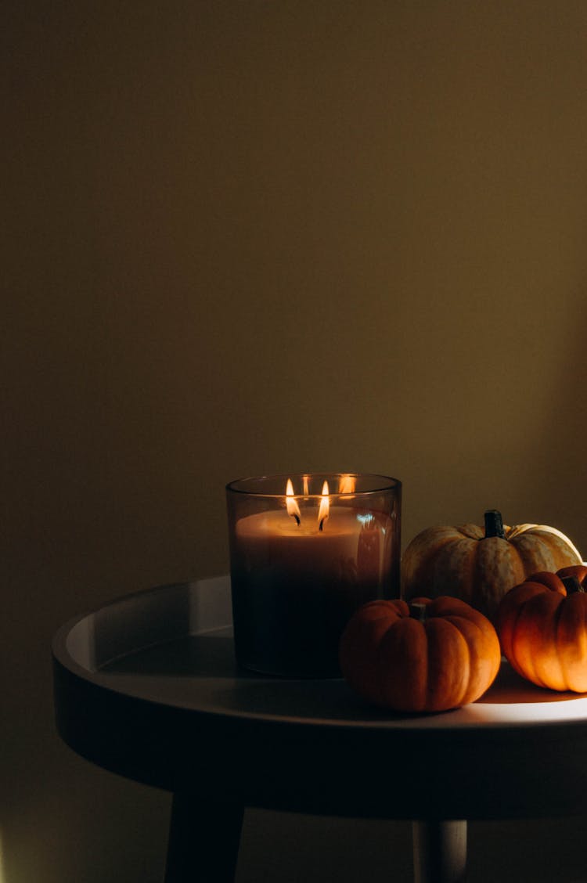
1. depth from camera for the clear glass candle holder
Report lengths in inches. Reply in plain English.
About 30.6 inches.
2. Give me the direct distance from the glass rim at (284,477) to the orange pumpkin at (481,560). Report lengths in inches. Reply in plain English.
Around 4.8 inches, point to point.
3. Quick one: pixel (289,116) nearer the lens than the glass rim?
Nope.
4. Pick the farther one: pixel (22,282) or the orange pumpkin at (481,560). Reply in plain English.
Pixel (22,282) lies farther out.
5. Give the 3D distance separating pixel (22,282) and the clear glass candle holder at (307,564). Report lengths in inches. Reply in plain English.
Somewhere around 15.3 inches.
